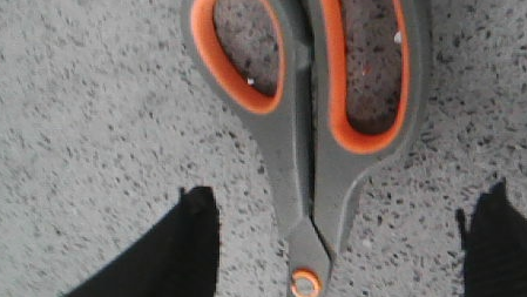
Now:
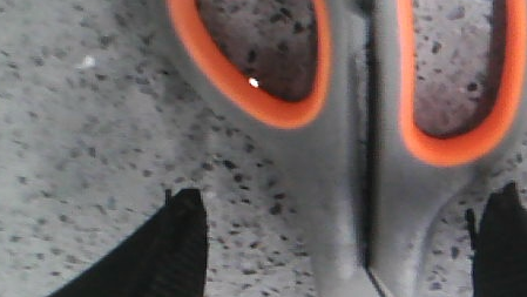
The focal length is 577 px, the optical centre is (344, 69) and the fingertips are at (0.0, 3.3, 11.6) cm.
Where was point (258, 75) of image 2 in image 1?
[252, 76]
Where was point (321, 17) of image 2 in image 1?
[280, 44]
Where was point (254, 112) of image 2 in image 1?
[242, 102]
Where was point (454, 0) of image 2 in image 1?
[377, 39]
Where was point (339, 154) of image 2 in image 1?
[291, 136]
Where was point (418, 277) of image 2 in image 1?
[345, 231]
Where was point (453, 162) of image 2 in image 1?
[363, 152]
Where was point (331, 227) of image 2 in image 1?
[287, 186]
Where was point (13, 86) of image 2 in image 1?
[108, 67]
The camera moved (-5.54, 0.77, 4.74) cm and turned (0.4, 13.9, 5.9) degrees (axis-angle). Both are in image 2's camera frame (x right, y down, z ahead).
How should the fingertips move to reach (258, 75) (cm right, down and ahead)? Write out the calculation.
In image 1: (252, 76)
Lens distortion: small
Corrected for the turn = (252, 76) rotated by (-0.4, -13.9, -5.9) degrees = (101, 98)
Parallax in x = 101 − 258 = -157 px
Pixels from centre = 101 − 344 = -243 px
Depth = (focal length × move right − pixels from centre × move ahead) / parallax = (577 × (-5.54) − (-243) × 4.74) / (-157) = (-3196.58 − (-1151.82)) / (-157) = -2044.76 / (-157) = 13.0 cm
Right of the camera = (x − centre x) × depth / focal length = (258 − 344) × 13.0 / 577 = -1.9 cm
Down from the camera = (y − centre y) × depth / focal length = (75 − 69) × 13.0 / 577 = 0.1 cm
From the fingertips = (right, down, depth) − fingertips = (-1.9, 0.1, 13.0) − (0.0, 3.3, 11.6) = (-1.9, -3.2, 1.4) cm
If I closed now, would that point be between the fingertips? no
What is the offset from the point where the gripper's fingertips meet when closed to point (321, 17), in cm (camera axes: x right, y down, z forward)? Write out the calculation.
In image 1: (280, 44)
Lens distortion: small
Corrected for the turn = (280, 44) rotated by (-0.4, -13.9, -5.9) degrees = (129, 61)
Parallax in x = 129 − 321 = -192 px
Pixels from centre = 129 − 344 = -215 px
Depth = (focal length × move right − pixels from centre × move ahead) / parallax = (577 × (-5.54) − (-215) × 4.74) / (-192) = (-3196.58 − (-1019.1)) / (-192) = -2177.48 / (-192) = 11.3 cm
Right of the camera = (x − centre x) × depth / focal length = (321 − 344) × 11.3 / 577 = -0.5 cm
Down from the camera = (y − centre y) × depth / focal length = (17 − 69) × 11.3 / 577 = -1.0 cm
From the fingertips = (right, down, depth) − fingertips = (-0.5, -1.0, 11.3) − (0.0, 3.3, 11.6) = (-0.5, -4.3, -0.3) cm
If I closed now, would that point be between the fingertips? no
